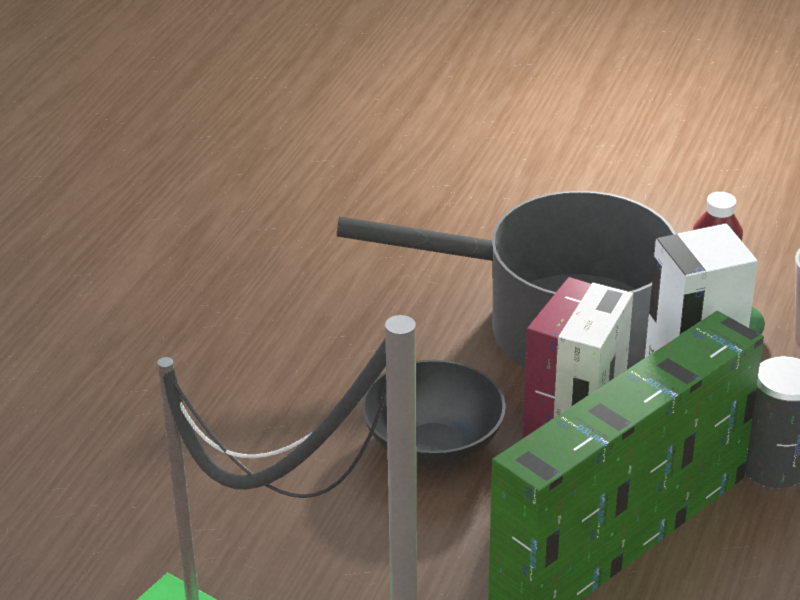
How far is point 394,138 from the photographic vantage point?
90.88 inches

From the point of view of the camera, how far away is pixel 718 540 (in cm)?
172.0

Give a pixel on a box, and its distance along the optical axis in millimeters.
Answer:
(624, 465), 1600 millimeters

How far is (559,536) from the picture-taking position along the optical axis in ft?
5.166

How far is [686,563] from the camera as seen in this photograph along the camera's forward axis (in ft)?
5.565

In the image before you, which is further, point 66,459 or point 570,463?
point 66,459

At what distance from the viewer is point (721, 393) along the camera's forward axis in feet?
5.482

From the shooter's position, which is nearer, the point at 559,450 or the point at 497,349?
the point at 559,450

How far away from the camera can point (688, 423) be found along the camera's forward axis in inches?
65.01

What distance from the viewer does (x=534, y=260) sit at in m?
2.036

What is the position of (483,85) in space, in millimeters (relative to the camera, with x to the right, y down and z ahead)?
(113, -289, 2414)

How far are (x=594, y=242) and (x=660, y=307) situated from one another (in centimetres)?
29.2

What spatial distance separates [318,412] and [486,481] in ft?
0.666

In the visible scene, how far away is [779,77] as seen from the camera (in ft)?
7.950

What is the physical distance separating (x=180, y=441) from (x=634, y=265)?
705 mm

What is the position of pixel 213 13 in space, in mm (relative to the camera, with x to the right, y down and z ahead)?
(-269, -414, 2585)

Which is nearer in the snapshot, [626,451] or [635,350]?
[626,451]

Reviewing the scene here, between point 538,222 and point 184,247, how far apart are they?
0.426 meters
